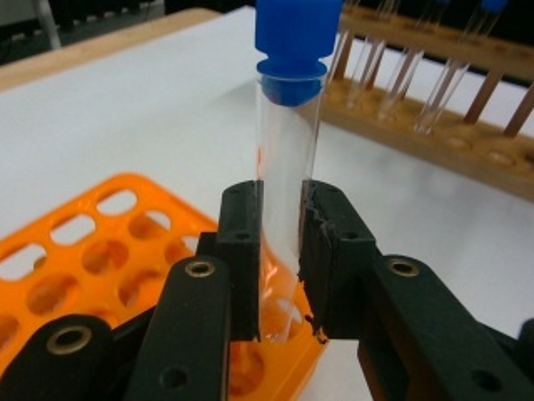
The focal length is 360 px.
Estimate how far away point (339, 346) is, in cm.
17.2
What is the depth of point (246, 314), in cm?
8.3
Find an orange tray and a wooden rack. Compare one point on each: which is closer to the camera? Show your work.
Orange tray: at (84, 263), depth ≈ 14.1 cm
Wooden rack: at (496, 154), depth ≈ 27.4 cm
Comparison: 14.1 < 27.4
Closer to the camera: orange tray
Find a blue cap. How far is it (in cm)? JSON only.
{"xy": [296, 22], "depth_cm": 5.5}
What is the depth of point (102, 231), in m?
0.15
